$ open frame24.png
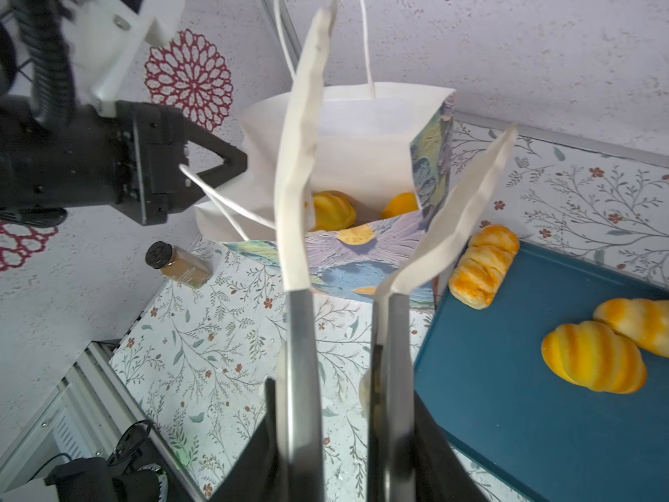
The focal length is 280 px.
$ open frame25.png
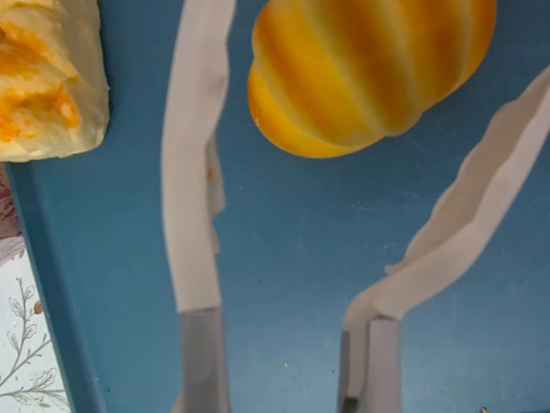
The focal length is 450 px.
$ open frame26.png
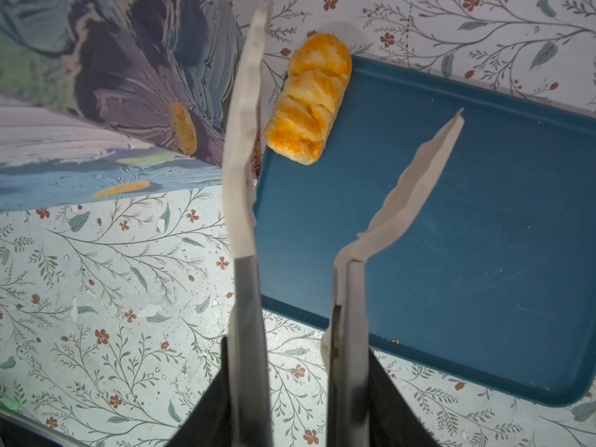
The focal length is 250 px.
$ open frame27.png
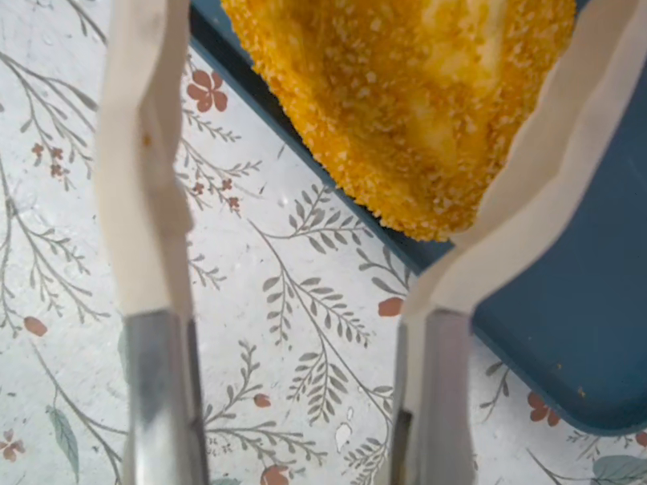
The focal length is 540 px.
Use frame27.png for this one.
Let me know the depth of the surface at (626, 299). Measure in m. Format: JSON {"result_m": 0.220}
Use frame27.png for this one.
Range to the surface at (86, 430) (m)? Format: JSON {"result_m": 0.204}
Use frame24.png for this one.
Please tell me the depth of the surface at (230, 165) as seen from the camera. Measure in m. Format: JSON {"result_m": 0.251}
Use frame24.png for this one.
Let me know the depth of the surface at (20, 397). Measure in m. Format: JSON {"result_m": 0.538}
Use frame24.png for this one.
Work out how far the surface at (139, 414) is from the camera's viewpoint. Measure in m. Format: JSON {"result_m": 0.493}
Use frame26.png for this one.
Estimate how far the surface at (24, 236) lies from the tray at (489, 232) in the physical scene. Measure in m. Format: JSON {"result_m": 0.547}
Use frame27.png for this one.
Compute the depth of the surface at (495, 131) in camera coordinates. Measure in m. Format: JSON {"result_m": 0.143}
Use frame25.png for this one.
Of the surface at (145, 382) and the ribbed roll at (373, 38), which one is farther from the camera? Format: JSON {"result": "surface at (145, 382)"}
